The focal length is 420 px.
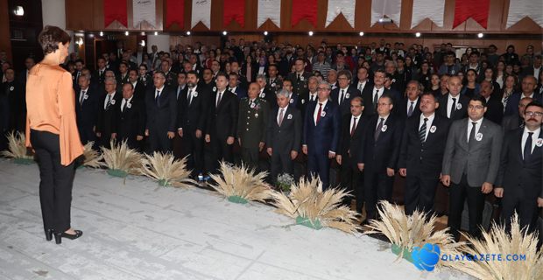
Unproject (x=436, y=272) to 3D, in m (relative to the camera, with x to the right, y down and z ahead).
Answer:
(0.96, 0.77, 2.44)

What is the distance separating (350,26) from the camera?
1120cm

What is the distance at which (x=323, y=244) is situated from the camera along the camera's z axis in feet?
9.06

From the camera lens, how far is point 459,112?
491cm

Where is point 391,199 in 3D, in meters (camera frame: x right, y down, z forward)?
(1.28, 0.63, 4.52)

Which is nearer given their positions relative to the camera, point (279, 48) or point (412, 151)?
point (412, 151)

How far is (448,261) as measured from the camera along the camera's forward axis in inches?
98.0

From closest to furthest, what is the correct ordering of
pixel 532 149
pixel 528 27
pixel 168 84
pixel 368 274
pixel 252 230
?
pixel 368 274, pixel 252 230, pixel 532 149, pixel 168 84, pixel 528 27

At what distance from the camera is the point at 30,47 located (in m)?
13.4

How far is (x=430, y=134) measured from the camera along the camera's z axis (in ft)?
13.3

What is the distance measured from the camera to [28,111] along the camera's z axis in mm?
2566

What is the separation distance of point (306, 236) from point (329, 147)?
2.09 m

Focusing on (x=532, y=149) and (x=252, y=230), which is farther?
(x=532, y=149)

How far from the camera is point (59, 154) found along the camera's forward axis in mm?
2615

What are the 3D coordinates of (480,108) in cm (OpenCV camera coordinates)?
(182, -27, 365)

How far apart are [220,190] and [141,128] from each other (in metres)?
2.73

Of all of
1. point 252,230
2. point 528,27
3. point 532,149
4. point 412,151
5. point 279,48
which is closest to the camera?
point 252,230

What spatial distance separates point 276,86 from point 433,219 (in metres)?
4.51

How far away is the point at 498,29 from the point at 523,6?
67 cm

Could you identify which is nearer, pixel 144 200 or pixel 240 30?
pixel 144 200

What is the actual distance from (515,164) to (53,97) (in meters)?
3.55

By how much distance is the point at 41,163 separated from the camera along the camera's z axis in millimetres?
2639

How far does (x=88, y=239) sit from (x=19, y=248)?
1.27 feet
